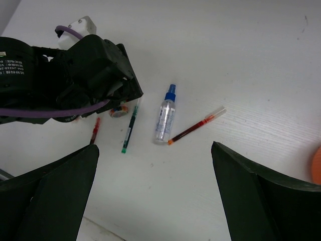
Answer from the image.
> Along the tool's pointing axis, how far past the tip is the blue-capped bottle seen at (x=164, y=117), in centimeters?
Close to 20.2 centimeters.
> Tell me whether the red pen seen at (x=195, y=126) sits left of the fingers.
nope
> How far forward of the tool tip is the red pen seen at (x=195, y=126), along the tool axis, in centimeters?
Estimated 18.1 centimeters.
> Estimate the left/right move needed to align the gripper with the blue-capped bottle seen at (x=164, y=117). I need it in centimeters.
About 1.3 centimeters to the right, I think.
